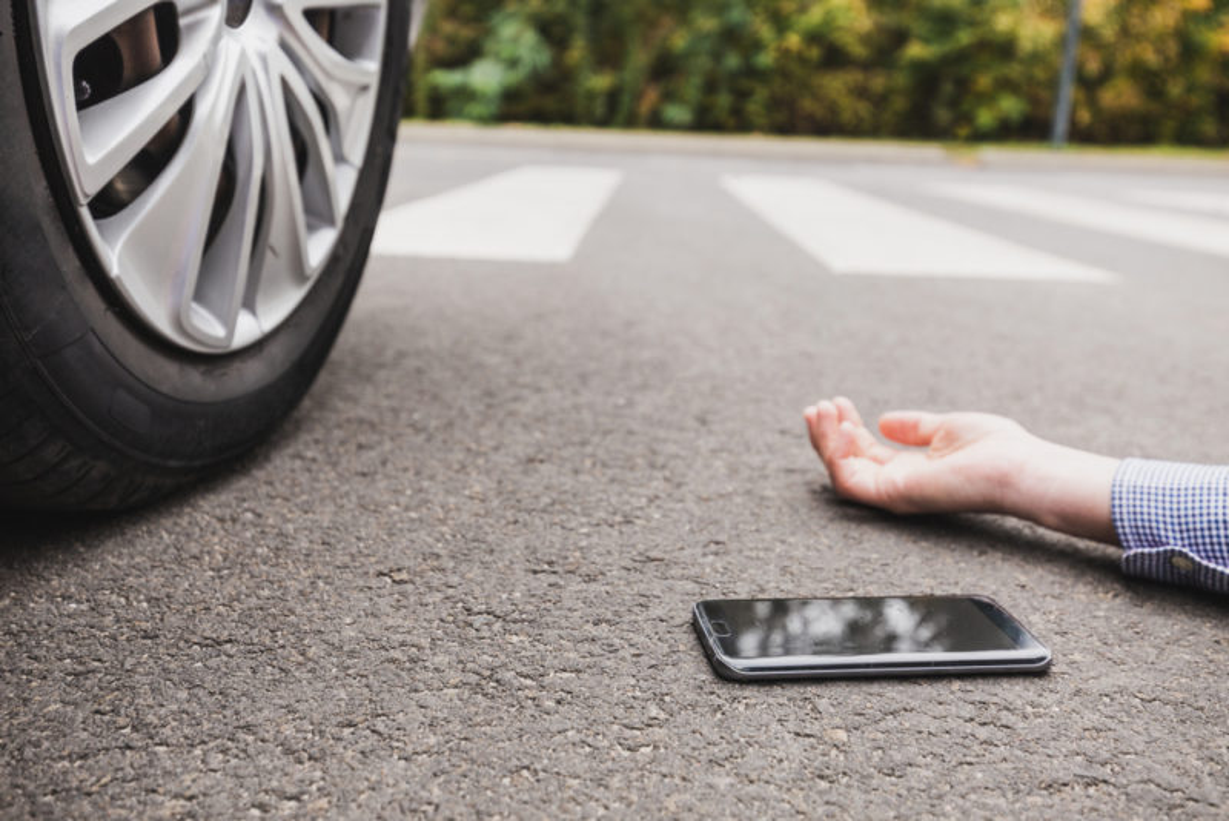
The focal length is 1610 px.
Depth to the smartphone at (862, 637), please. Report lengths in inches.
28.2 in
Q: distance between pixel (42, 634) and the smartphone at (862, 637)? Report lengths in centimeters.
36.3 cm
